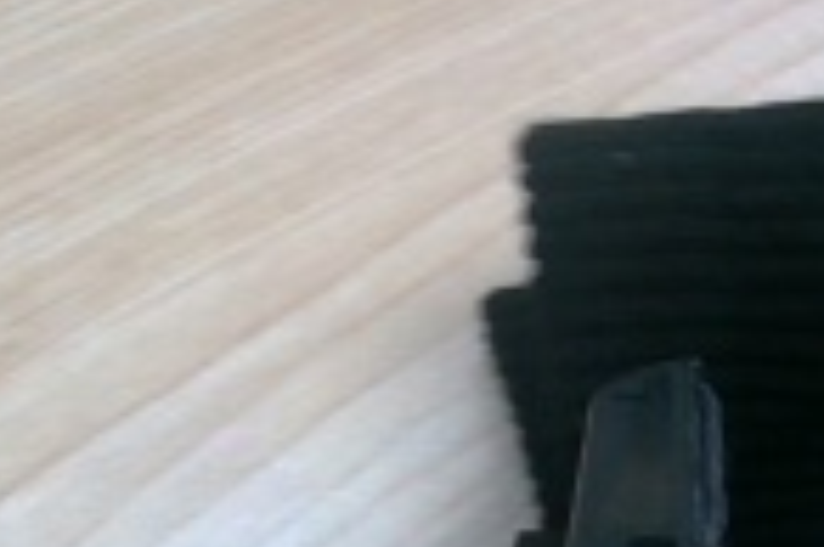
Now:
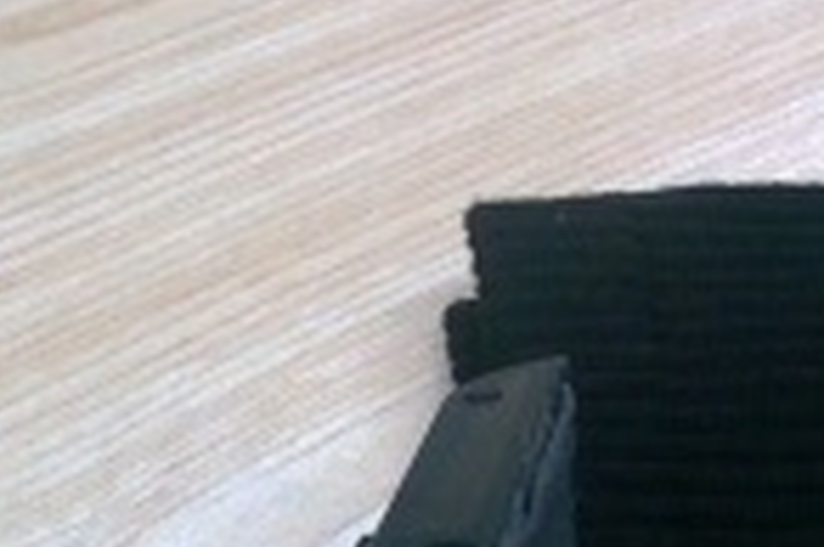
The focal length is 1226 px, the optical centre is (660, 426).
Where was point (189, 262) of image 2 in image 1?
[32, 120]
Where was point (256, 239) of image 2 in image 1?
[102, 96]
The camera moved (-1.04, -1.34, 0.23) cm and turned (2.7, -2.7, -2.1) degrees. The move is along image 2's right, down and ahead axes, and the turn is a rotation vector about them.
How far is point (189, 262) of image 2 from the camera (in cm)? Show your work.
Same point in image 1: (32, 120)
Lens distortion: small
Corrected for the turn = (32, 120) rotated by (-2.7, 2.7, 2.1) degrees = (120, 166)
Parallax in y = 166 - 262 = -96 px
Pixels from centre = 166 - 426 = -260 px
Depth = (focal length × move down - pixels from centre × move ahead) / parallax = (1226 × (-1.34) - (-260) × 0.23) / (-96) = (-1642.84 - (-59.8)) / (-96) = -1583.04 / (-96) = 16.5 cm
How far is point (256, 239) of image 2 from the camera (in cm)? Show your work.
Same point in image 1: (102, 96)
Lens distortion: small
Corrected for the turn = (102, 96) rotated by (-2.7, 2.7, 2.1) degrees = (187, 145)
Parallax in y = 145 - 239 = -94 px
Pixels from centre = 145 - 426 = -281 px
Depth = (focal length × move down - pixels from centre × move ahead) / parallax = (1226 × (-1.34) - (-281) × 0.23) / (-94) = (-1642.84 - (-64.63)) / (-94) = -1578.21 / (-94) = 16.8 cm
